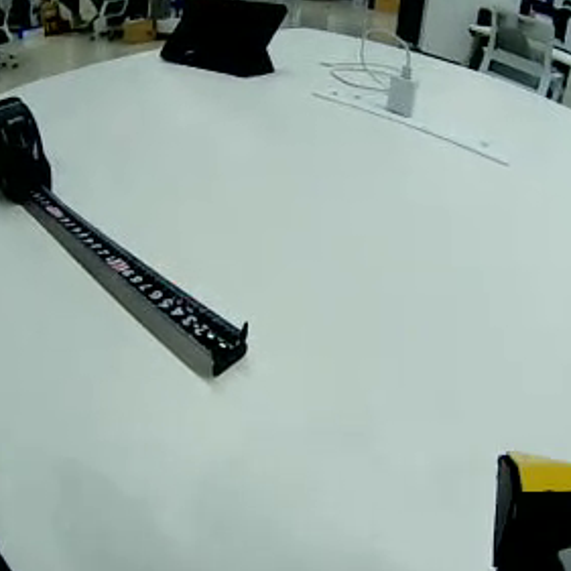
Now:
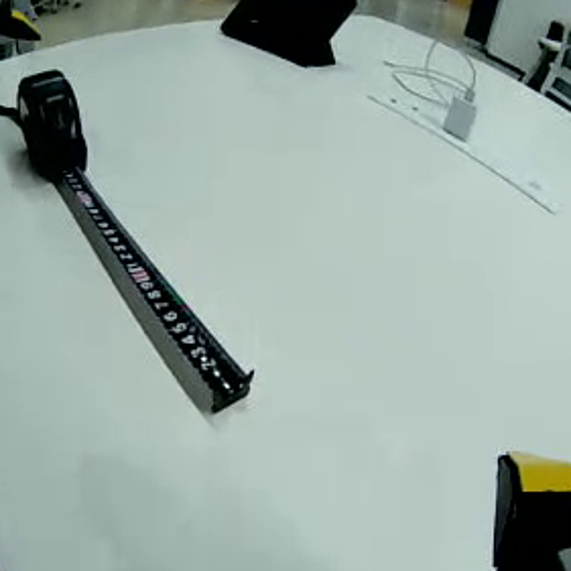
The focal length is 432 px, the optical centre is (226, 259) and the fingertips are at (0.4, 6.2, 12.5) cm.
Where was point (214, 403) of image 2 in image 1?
[214, 364]
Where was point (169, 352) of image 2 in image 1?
[160, 327]
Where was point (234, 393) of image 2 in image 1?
[233, 350]
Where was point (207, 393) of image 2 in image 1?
[205, 356]
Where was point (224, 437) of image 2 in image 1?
[227, 400]
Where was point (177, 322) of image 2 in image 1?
[163, 298]
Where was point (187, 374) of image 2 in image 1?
[182, 343]
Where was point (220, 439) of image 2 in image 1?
[223, 403]
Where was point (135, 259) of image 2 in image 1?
[112, 252]
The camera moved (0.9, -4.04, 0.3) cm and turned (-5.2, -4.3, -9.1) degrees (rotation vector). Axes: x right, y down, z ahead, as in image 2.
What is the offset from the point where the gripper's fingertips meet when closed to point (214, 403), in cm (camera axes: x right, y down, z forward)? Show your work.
In image 1: (214, 364)
Lens distortion: small
Corrected for the turn = (214, 364) rotated by (5.2, 4.3, 9.1) degrees = (233, 323)
Shift in y = 323 - 403 = -80 px
Pixels from centre = 323 - 259 = 64 px
Depth = (focal length × move down - pixels from centre × move ahead) / shift = (432 × (-4.04) - 64 × 0.3) / (-80) = (-1745.28 - 19.2) / (-80) = -1764.48 / (-80) = 22.1 cm
Right of the camera ≈ -0.6 cm
Down from the camera ≈ 7.7 cm
From the fingertips = (right, down, depth) - fingertips = (-0.6, 7.7, 22.1) - (0.4, 6.2, 12.5) = (-1.0, 1.5, 9.6) cm
Between the fingers? no
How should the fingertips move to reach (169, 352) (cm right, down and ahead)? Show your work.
In image 1: (160, 327)
Lens distortion: small
Corrected for the turn = (160, 327) rotated by (5.2, 4.3, 9.1) degrees = (187, 278)
Shift in y = 278 - 352 = -74 px
Pixels from centre = 278 - 259 = 19 px
Depth = (focal length × move down - pixels from centre × move ahead) / shift = (432 × (-4.04) - 19 × 0.3) / (-74) = (-1745.28 - 5.7) / (-74) = -1750.98 / (-74) = 23.7 cm
Right of the camera ≈ -3.2 cm
Down from the camera ≈ 5.3 cm
From the fingertips = (right, down, depth) - fingertips = (-3.2, 5.3, 23.7) - (0.4, 6.2, 12.5) = (-3.6, -0.9, 11.2) cm
Between the fingers? no
